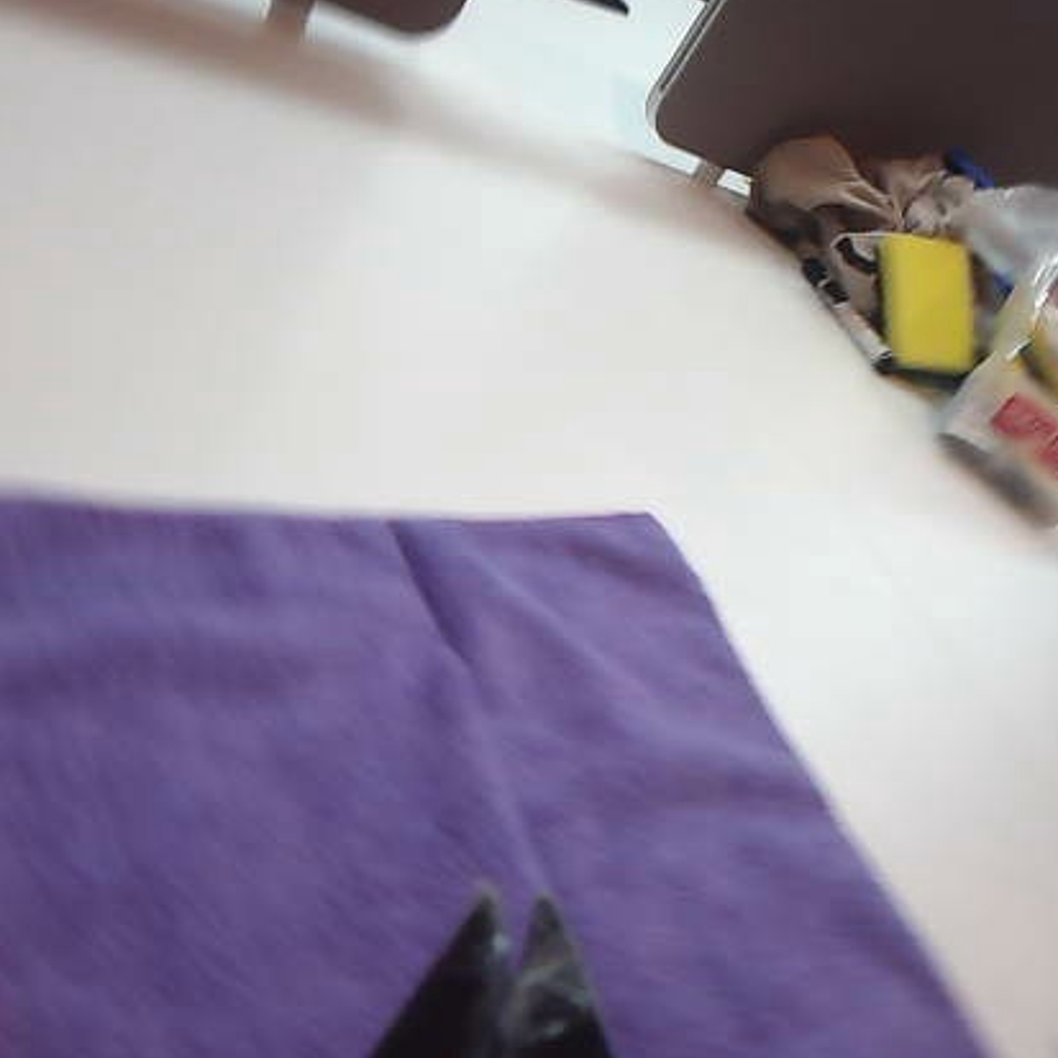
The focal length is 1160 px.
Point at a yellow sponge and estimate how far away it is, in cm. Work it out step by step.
Position in the image: (926, 275)
Edge pixels: (924, 238), (929, 371)
Span in pixels = √((929 - 924)² + (371 - 238)²) = 133 px
True span ≈ 11.0 cm
Depth = focal length × true span / span in pixels = 1160 × 11.0 / 133 = 95.9 cm
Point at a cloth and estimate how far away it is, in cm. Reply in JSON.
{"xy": [236, 754], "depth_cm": 30.1}
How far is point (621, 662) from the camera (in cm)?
42.7
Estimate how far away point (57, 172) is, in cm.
45.4
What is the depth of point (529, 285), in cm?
63.4
